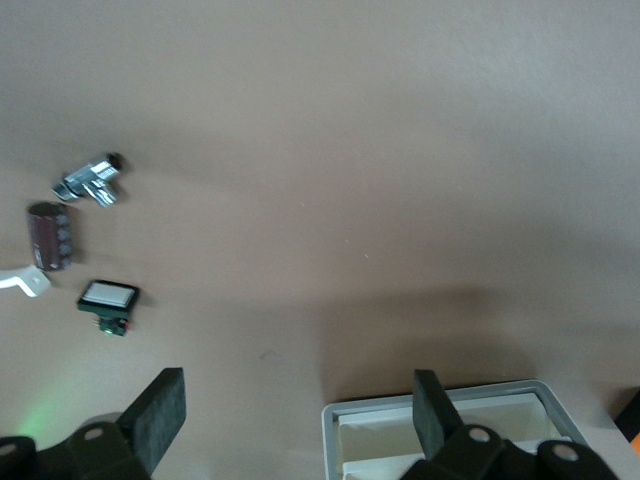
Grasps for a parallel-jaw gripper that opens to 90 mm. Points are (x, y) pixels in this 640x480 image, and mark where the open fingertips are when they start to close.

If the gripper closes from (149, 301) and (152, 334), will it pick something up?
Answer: No

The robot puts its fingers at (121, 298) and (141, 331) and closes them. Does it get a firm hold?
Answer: No

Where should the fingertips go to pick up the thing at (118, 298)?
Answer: [[75, 291], [149, 292]]

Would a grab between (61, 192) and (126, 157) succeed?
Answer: Yes

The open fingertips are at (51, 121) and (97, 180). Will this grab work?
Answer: No

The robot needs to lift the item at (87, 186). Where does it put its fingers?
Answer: [[75, 154], [122, 210]]

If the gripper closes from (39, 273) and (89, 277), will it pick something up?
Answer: No

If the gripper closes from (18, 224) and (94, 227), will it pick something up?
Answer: Yes

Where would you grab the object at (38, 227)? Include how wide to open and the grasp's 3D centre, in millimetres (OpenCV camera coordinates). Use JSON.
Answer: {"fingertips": [[17, 228], [94, 234]], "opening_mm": 71, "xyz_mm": [-256, -12, 368]}

